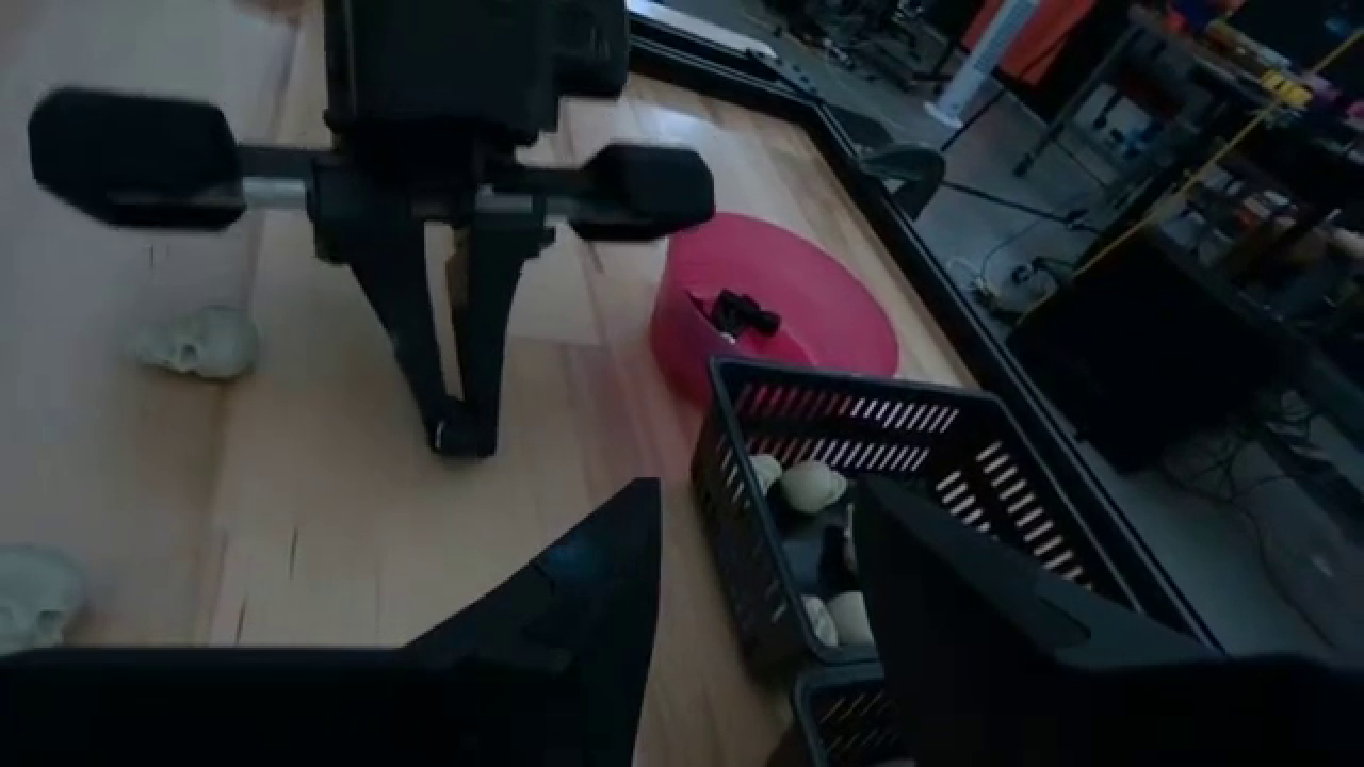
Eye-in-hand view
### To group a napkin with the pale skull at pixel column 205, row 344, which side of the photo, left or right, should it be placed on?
left

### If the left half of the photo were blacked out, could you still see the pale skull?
no

